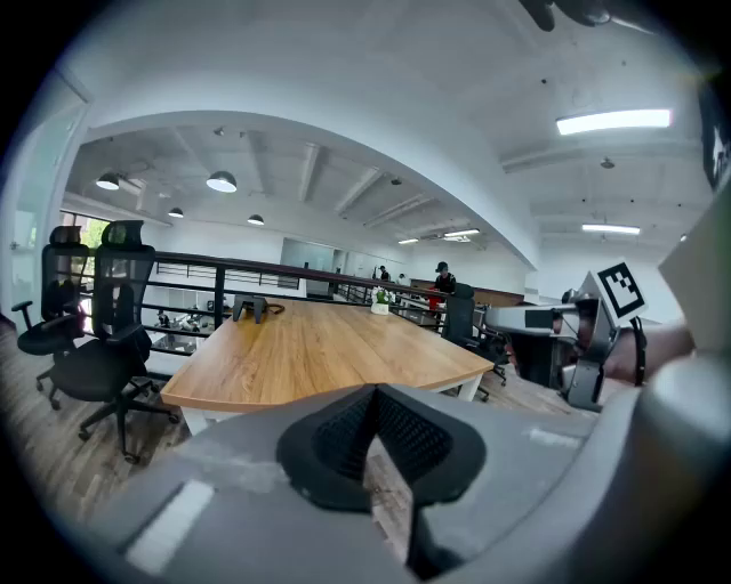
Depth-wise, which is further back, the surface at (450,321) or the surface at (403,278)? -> surface at (403,278)
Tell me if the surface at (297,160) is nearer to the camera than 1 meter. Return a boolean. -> false
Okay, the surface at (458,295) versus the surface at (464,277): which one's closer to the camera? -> surface at (458,295)
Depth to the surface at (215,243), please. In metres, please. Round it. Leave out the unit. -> 4.1
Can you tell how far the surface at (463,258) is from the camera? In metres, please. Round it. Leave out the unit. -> 5.0
